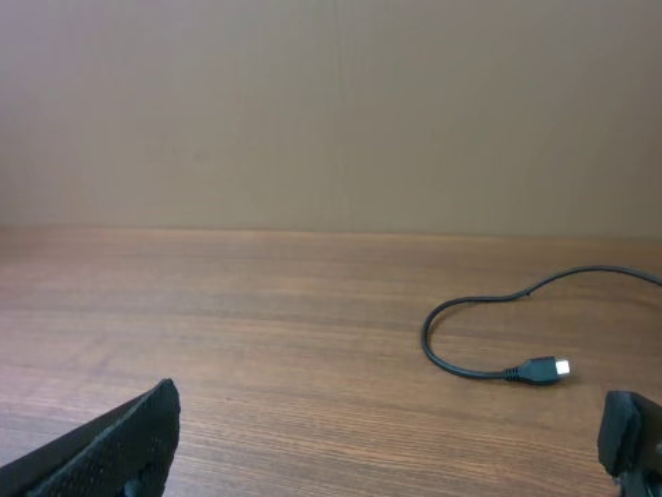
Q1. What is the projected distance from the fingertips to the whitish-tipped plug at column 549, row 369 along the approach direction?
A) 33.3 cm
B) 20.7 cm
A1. B) 20.7 cm

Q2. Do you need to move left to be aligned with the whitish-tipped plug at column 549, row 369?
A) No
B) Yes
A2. A) No

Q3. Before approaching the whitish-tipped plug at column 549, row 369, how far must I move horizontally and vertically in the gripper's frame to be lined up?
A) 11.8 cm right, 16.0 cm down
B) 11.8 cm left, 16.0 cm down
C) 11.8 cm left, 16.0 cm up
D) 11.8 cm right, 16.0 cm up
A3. A) 11.8 cm right, 16.0 cm down

